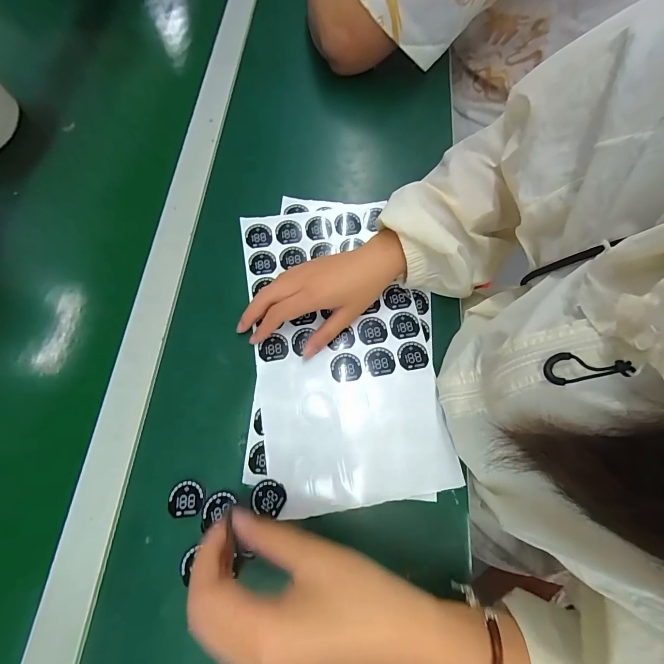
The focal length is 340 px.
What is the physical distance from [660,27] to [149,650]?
21.01 inches

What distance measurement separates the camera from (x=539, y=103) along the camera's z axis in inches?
10.53

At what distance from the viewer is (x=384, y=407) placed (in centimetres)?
32.6

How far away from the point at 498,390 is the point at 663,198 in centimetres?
14.1

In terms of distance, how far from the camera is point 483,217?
333 mm

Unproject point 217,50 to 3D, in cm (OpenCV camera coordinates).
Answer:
(-14.9, -36.7, 44.7)

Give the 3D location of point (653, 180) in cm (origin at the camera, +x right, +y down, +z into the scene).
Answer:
(17.6, -8.3, 18.8)

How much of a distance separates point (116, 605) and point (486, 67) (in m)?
0.80

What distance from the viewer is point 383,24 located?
398 millimetres

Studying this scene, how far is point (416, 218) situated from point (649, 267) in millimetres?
174

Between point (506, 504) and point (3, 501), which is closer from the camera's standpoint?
point (506, 504)

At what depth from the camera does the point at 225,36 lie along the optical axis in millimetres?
472

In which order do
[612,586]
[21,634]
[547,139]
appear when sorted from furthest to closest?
[21,634] → [547,139] → [612,586]

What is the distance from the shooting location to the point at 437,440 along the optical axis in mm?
310

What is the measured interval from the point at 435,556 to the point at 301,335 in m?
0.23

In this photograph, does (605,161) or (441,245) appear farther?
(441,245)

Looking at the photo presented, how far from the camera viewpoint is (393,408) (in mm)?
326

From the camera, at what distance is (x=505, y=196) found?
1.100 feet

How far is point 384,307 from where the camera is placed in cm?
35.8

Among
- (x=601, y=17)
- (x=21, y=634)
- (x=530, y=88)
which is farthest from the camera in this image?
(x=21, y=634)

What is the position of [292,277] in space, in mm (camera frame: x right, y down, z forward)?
(-38, -52, 330)

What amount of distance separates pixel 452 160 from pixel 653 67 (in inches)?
6.75
